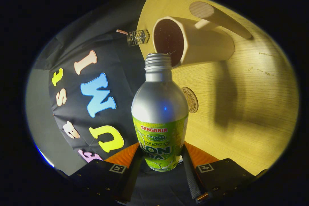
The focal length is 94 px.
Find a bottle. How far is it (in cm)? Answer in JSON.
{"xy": [159, 114], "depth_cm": 8.1}
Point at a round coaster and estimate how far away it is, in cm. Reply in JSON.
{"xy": [191, 99], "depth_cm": 29.7}
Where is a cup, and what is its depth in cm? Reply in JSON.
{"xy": [194, 43], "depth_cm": 6.8}
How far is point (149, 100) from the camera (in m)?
0.082
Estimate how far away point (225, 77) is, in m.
0.150
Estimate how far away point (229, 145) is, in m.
0.203
